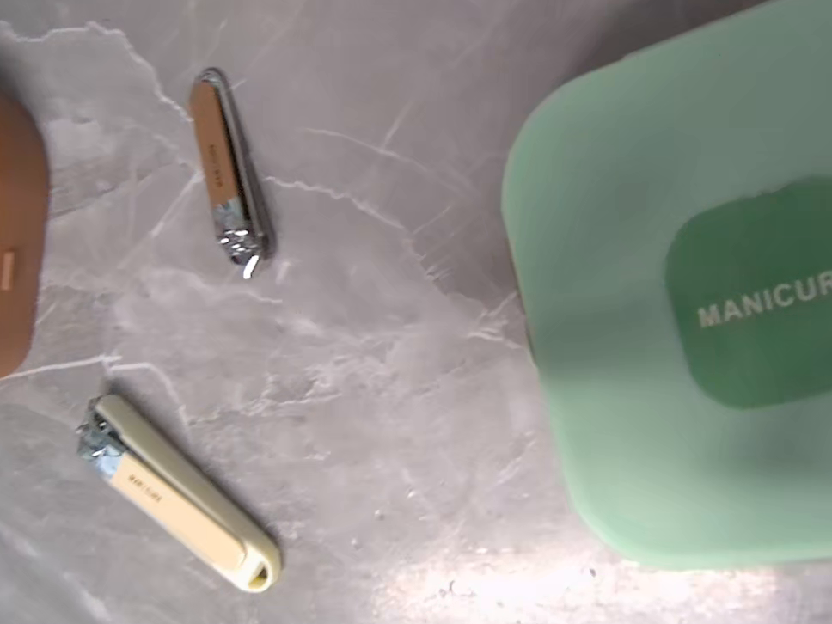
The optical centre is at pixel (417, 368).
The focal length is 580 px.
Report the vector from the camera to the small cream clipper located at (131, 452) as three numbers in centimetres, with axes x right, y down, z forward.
-10.5, 2.9, 20.0

